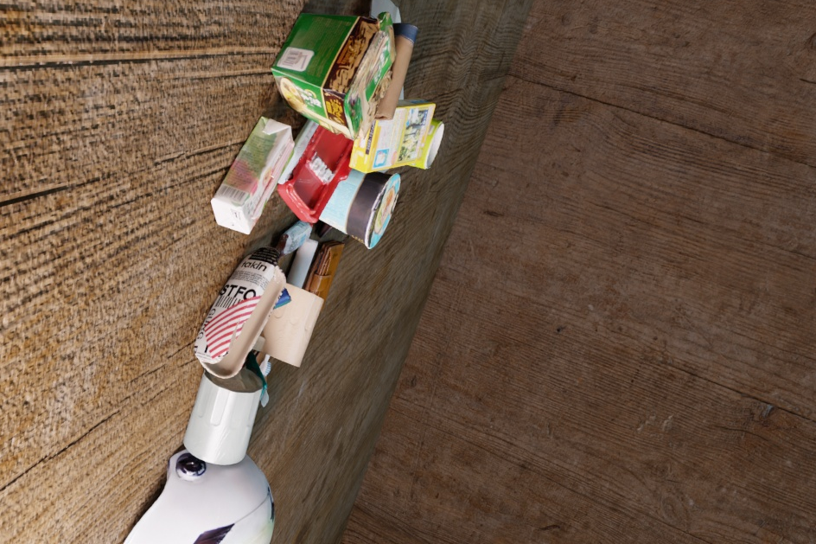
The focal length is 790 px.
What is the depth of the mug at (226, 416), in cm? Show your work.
Edges: (244, 368), (218, 465)
True span across the line of sight ≈ 13.2 cm
Span in pixels = sqrt((244 - 218)^2 + (465 - 368)^2) = 100 px
Depth = focal length * true span / span in pixels = 790 * 13.2 / 100 = 104.3 cm
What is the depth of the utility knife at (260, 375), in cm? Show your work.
Edges: (249, 352), (267, 402)
True span across the line of sight ≈ 7.3 cm
Span in pixels = sqrt((267 - 249)^2 + (402 - 352)^2) = 53 px
Depth = focal length * true span / span in pixels = 790 * 7.3 / 53 = 108.8 cm
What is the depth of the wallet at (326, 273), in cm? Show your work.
Edges: (335, 240), (316, 295)
True span across the line of sight ≈ 9.9 cm
Span in pixels = sqrt((335 - 316)^2 + (295 - 240)^2) = 58 px
Depth = focal length * true span / span in pixels = 790 * 9.9 / 58 = 134.8 cm
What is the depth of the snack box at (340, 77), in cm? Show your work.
Edges: (352, 15), (352, 140)
True span across the line of sight ≈ 13.8 cm
Span in pixels = 140 - 15 = 125 px
Depth = focal length * true span / span in pixels = 790 * 13.8 / 125 = 87.2 cm
